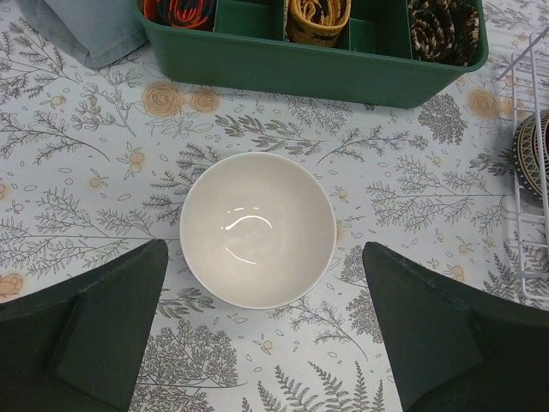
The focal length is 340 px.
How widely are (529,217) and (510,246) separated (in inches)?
1.71

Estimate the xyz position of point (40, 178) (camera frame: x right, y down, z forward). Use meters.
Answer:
(-0.201, -0.027, 0.294)

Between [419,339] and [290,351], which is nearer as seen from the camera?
[419,339]

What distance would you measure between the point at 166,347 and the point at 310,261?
139 millimetres

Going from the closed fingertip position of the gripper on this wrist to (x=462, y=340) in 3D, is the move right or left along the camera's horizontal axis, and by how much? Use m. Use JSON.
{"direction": "right", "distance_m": 0.045}

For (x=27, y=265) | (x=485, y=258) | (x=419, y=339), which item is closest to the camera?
(x=419, y=339)

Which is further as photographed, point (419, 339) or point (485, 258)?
point (485, 258)

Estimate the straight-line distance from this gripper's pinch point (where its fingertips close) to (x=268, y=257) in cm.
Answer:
15.9

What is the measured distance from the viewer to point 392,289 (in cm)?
11.7

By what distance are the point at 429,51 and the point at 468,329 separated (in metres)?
0.344

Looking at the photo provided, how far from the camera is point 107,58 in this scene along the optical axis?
318mm

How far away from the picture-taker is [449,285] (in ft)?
0.309

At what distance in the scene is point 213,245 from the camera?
11.79 inches

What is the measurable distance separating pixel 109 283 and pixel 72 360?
23 millimetres

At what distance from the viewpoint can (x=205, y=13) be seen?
293mm

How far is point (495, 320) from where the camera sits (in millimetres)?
66

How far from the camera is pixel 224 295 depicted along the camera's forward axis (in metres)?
0.237

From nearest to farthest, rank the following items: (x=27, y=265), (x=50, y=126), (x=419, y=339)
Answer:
(x=419, y=339) → (x=27, y=265) → (x=50, y=126)

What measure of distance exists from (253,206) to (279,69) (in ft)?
0.411

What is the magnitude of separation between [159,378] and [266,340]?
92 millimetres

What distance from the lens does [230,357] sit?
0.932ft

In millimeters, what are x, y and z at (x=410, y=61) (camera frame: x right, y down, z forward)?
(120, -124, 280)

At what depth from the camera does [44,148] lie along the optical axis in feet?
0.986

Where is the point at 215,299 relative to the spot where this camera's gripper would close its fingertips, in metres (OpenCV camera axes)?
(-0.044, 0.060, 0.144)

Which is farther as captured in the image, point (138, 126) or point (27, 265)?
point (138, 126)

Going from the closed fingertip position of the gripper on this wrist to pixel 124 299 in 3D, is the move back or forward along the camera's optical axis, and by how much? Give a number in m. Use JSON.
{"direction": "back", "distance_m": 0.042}

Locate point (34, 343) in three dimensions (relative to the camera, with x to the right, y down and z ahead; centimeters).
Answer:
(-4.7, 2.7, 6.6)
